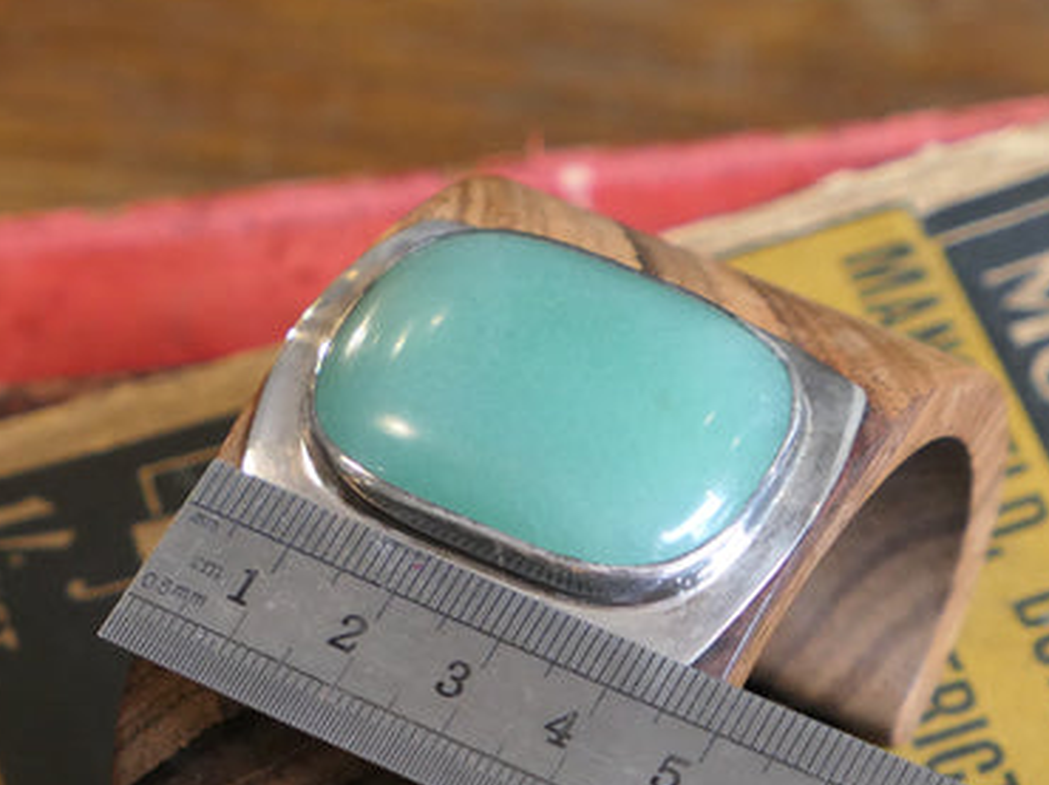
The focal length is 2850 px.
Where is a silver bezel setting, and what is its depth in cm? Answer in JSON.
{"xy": [565, 579], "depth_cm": 23.8}
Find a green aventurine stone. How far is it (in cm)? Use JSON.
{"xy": [554, 398], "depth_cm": 24.1}
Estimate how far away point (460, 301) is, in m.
0.25
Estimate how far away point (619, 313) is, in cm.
24.6
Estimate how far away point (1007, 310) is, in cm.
31.2
